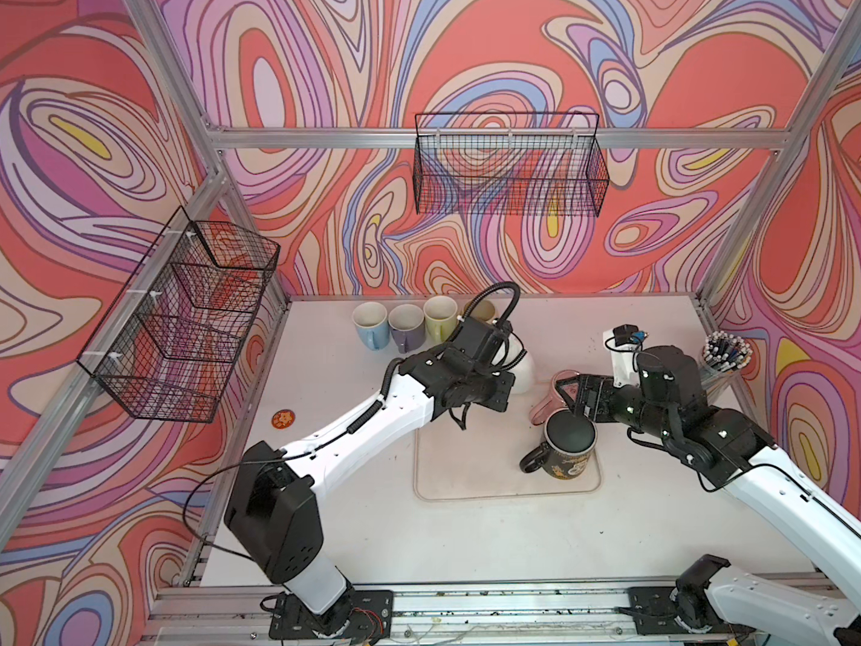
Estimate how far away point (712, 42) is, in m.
0.803
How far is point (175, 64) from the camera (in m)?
0.792
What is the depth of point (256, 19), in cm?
76.7
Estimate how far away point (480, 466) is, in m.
0.916
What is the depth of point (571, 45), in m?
0.815
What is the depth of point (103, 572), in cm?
66.9
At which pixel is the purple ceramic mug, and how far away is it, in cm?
(407, 328), 106.0 cm
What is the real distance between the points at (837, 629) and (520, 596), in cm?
45.8
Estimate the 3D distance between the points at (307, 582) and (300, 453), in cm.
21.3
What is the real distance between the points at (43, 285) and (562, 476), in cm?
87.0
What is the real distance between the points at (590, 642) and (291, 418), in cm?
72.6
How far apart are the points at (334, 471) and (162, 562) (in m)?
0.580
